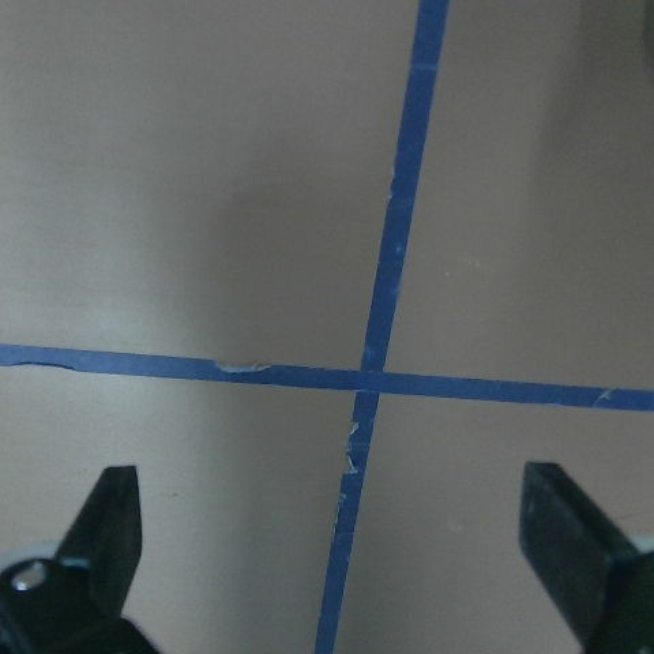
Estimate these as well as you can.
Prompt: From the jaws, how far left or right is the blue tape grid at (382, 383)? Measure in cm. A rough figure will do.
Response: 3 cm to the right

Prompt: Is the gripper going to be short of the blue tape grid at (382, 383) even after moving 5 cm in the direction it points?
Response: Yes

